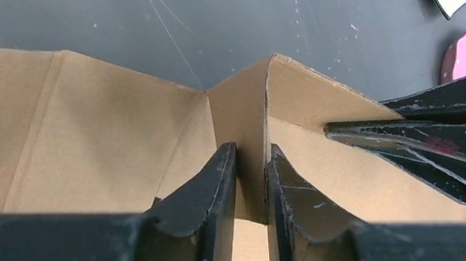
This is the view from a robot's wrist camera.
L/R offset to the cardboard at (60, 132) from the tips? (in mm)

111 mm left

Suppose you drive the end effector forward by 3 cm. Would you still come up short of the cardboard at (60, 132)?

yes

